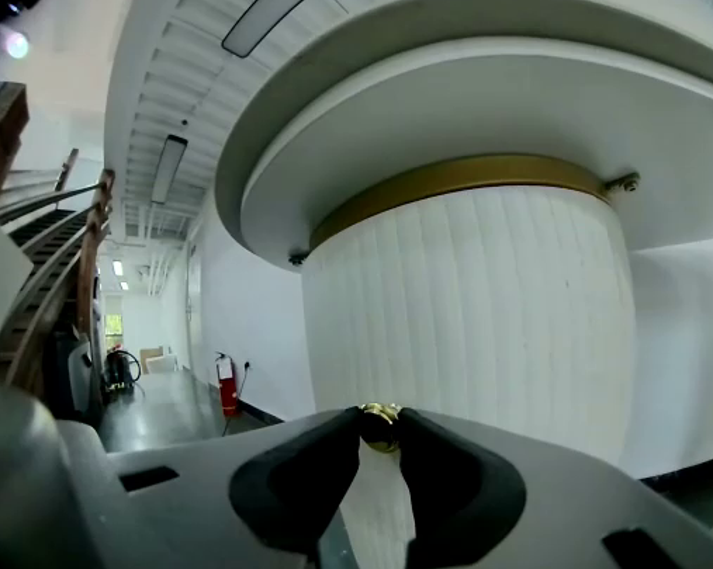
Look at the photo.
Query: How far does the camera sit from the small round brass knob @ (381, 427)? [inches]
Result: 4 inches.
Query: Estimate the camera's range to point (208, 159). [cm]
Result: 234 centimeters.
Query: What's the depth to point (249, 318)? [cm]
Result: 146 centimeters.
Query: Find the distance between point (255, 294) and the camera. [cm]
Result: 142 centimeters.
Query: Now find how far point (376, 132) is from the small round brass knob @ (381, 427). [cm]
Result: 16 centimeters.
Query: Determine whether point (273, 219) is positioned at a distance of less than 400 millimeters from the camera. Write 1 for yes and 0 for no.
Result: 1
